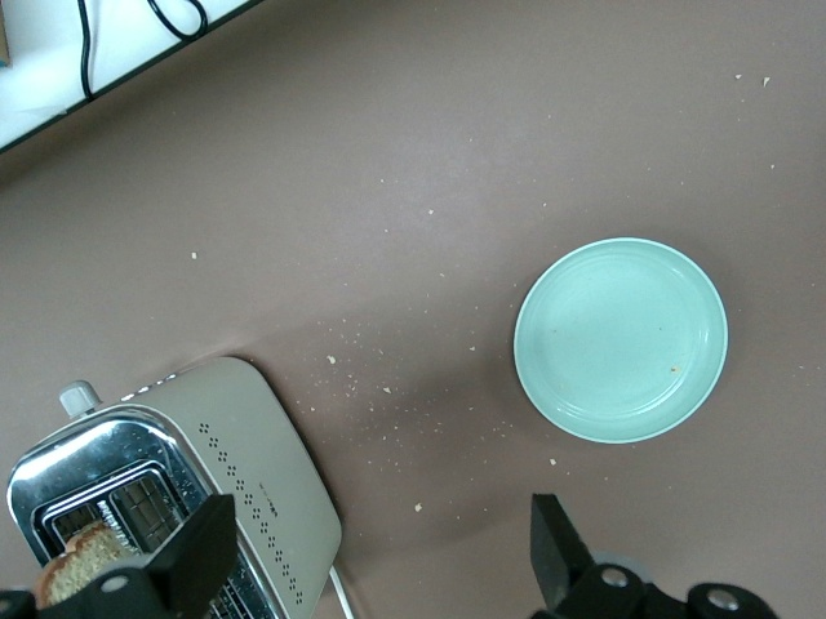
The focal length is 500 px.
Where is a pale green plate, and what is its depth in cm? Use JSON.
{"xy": [621, 341], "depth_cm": 48.8}
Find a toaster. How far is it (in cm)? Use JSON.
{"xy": [133, 464], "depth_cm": 35.0}
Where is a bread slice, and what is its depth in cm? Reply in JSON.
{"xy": [96, 547], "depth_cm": 36.1}
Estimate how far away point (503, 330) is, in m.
0.499
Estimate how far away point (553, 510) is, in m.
0.136
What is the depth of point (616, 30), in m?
0.451
